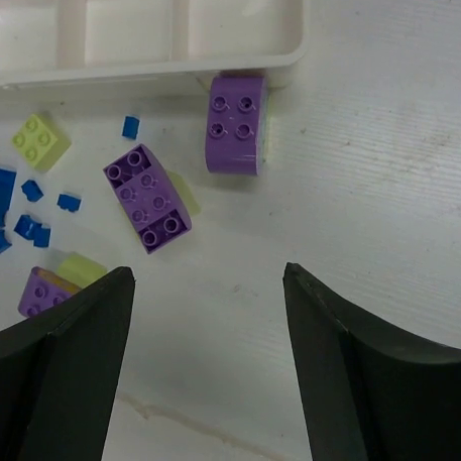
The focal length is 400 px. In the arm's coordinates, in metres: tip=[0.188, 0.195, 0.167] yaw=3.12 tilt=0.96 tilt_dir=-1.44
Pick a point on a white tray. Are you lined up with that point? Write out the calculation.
White tray: pixel (157, 34)
Spot straight below the gripper: (258, 261)
Gap right in the picture ≈ -0.073 m
Gap up in the picture ≈ 0.173 m
Picture right, in the arm's axes = (cos(yaw), sin(yaw)) = (cos(3.12), sin(3.12)) = (-1.000, 0.022)
Picture up, in the arm's axes = (-sin(yaw), cos(yaw)) = (-0.022, -1.000)
Move = gap right × picture right + gap up × picture up = -0.073 × (-1.000, 0.022) + 0.173 × (-0.022, -1.000) = (0.069, -0.175) m
Goal = tip + move = (0.188, 0.195) + (0.069, -0.175) = (0.257, 0.020) m
Length of the move = √(0.069² + (-0.175)²) = 0.188 m
Lined up (within 0.02 m)? 0.188 ≥ 0.02, so no
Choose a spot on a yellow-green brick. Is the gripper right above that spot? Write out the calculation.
Yellow-green brick: pixel (41, 145)
Spot straight below the gripper: (258, 261)
Gap right in the picture ≈ -0.163 m
Gap up in the picture ≈ 0.091 m
Picture right, in the arm's axes = (cos(yaw), sin(yaw)) = (cos(3.12), sin(3.12)) = (-1.000, 0.022)
Picture up, in the arm's axes = (-sin(yaw), cos(yaw)) = (-0.022, -1.000)
Move = gap right × picture right + gap up × picture up = -0.163 × (-1.000, 0.022) + 0.091 × (-0.022, -1.000) = (0.161, -0.095) m
Goal = tip + move = (0.188, 0.195) + (0.161, -0.095) = (0.349, 0.100) m
Length of the move = √(0.161² + (-0.095)²) = 0.187 m
Lined up (within 0.02 m)? 0.187 ≥ 0.02, so no
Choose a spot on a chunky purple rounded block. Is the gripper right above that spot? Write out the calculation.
Chunky purple rounded block: pixel (146, 194)
Spot straight below the gripper: (258, 261)
Gap right in the picture ≈ -0.061 m
Gap up in the picture ≈ 0.044 m
Picture right, in the arm's axes = (cos(yaw), sin(yaw)) = (cos(3.12), sin(3.12)) = (-1.000, 0.022)
Picture up, in the arm's axes = (-sin(yaw), cos(yaw)) = (-0.022, -1.000)
Move = gap right × picture right + gap up × picture up = -0.061 × (-1.000, 0.022) + 0.044 × (-0.022, -1.000) = (0.060, -0.045) m
Goal = tip + move = (0.188, 0.195) + (0.060, -0.045) = (0.248, 0.150) m
Length of the move = √(0.060² + (-0.045)²) = 0.075 m
Lined up (within 0.02 m)? 0.075 ≥ 0.02, so no
